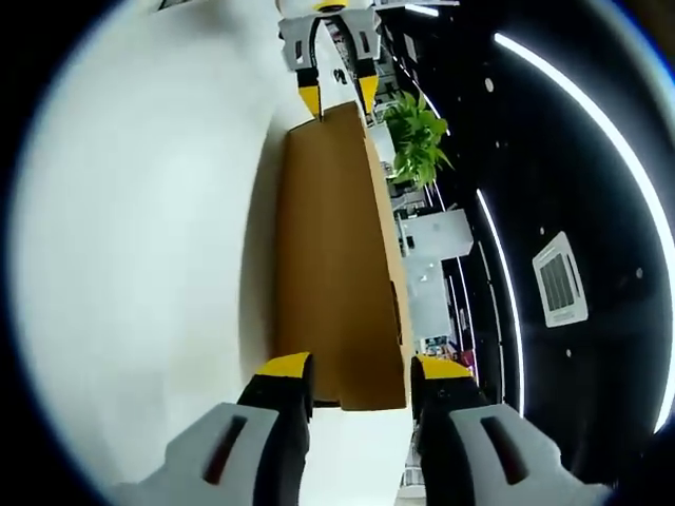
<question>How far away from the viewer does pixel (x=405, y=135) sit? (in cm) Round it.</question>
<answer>65 cm.</answer>
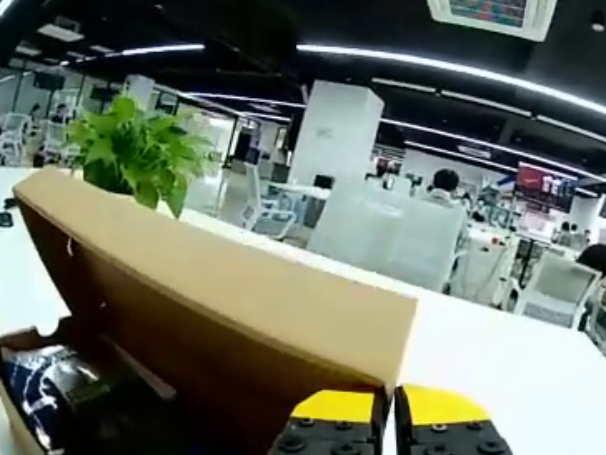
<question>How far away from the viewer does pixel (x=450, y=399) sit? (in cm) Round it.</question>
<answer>9 cm.</answer>
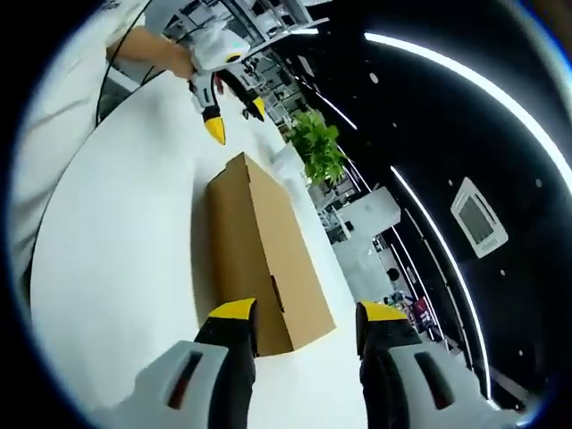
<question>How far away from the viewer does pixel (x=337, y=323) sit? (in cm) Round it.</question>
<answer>55 cm.</answer>
